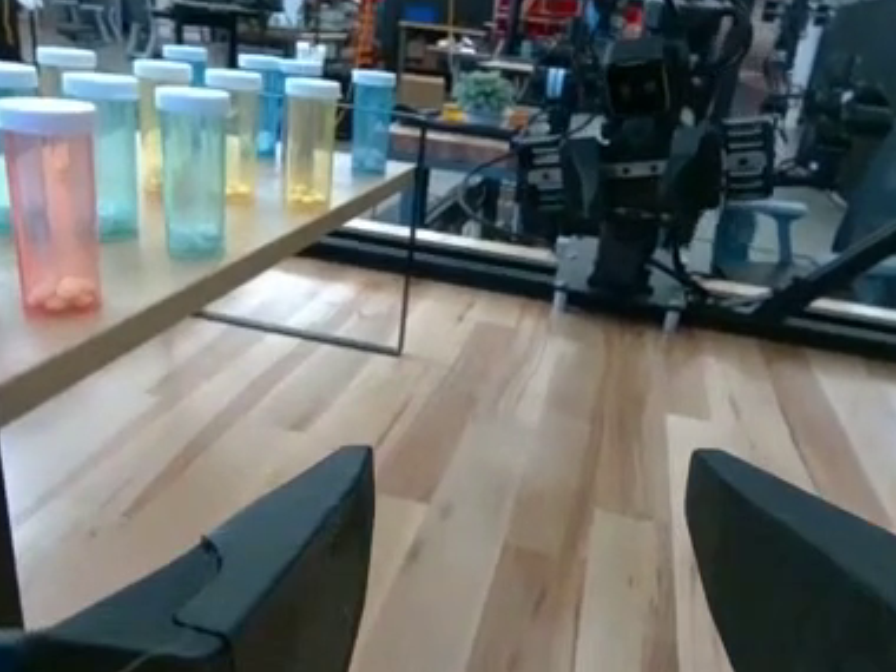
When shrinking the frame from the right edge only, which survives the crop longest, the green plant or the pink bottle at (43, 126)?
the pink bottle

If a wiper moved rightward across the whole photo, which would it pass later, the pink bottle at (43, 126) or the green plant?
the green plant

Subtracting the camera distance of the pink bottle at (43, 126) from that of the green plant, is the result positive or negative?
positive

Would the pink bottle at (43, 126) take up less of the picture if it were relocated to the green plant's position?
yes

